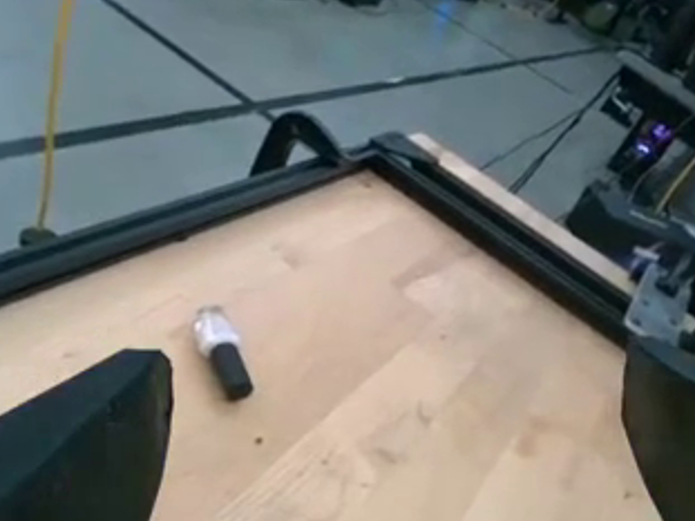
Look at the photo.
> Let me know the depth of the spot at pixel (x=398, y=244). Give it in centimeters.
I'd say 63.0 cm.
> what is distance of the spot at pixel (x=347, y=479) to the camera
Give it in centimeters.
39.4 cm.
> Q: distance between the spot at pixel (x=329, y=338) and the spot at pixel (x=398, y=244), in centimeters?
Just about 17.0 cm.
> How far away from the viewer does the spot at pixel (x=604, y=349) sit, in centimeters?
Approximately 63.9 cm.
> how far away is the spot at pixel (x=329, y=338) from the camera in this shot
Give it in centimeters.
48.3 cm, roughly.
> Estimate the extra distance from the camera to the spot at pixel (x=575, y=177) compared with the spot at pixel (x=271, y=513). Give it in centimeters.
The spot at pixel (x=575, y=177) is farther by 340.9 cm.
